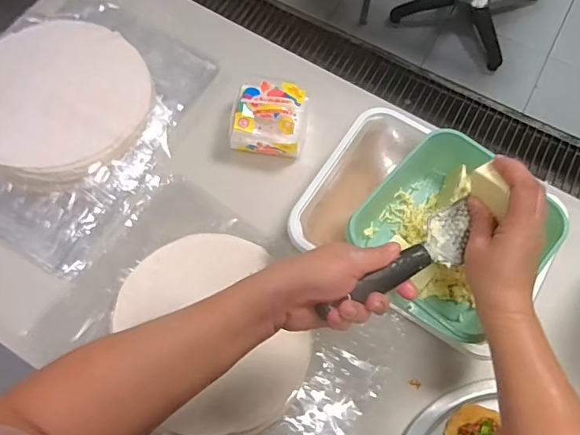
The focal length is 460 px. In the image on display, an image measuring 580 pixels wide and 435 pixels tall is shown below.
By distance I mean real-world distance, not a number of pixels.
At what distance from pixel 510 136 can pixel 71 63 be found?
1558 mm

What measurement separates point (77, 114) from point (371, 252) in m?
0.488

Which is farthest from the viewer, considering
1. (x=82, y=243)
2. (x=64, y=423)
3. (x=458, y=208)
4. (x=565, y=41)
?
(x=565, y=41)

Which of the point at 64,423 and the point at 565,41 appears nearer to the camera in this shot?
the point at 64,423

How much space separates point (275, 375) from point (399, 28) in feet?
5.577

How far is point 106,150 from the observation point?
0.658m

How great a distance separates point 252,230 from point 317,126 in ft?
0.661

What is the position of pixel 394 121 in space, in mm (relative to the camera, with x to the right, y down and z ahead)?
(148, -134, 639)

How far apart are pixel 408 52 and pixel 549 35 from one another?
24.04 inches

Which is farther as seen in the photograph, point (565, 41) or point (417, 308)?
point (565, 41)

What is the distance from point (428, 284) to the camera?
20.81 inches

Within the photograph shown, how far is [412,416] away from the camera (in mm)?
571

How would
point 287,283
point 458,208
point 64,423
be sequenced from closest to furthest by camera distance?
point 64,423 < point 287,283 < point 458,208

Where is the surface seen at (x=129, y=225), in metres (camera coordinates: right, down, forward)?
(-0.232, 0.012, 0.675)

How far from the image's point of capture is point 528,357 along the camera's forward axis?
364mm

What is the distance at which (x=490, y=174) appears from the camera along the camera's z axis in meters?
0.424

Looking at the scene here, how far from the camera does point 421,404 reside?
0.578m

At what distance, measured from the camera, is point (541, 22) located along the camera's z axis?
1.921 meters

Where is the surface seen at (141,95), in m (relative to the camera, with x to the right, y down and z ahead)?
(-0.224, -0.186, 0.708)

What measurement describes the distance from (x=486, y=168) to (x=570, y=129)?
5.102ft

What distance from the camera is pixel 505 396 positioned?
36.9 centimetres

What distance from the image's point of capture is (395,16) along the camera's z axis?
1.885 meters

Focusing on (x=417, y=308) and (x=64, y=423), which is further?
(x=417, y=308)
